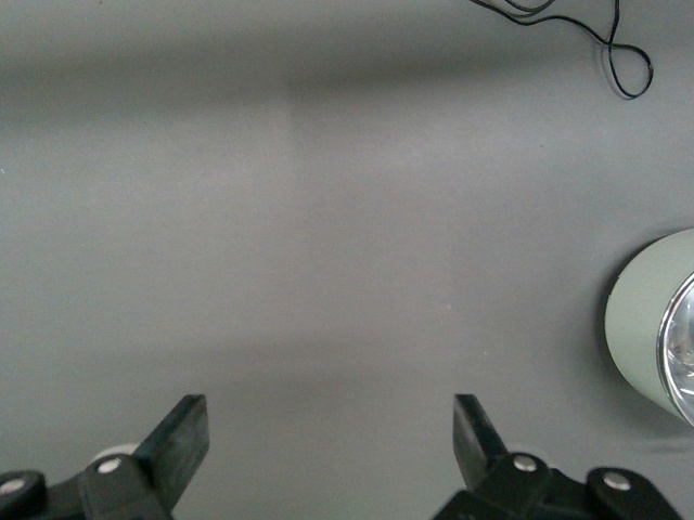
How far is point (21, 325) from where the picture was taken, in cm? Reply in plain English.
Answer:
Roughly 65.4 centimetres.
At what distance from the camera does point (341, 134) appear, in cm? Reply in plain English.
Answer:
The depth is 58.2 centimetres.
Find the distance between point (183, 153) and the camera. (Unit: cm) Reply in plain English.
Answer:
60.3 centimetres, roughly.
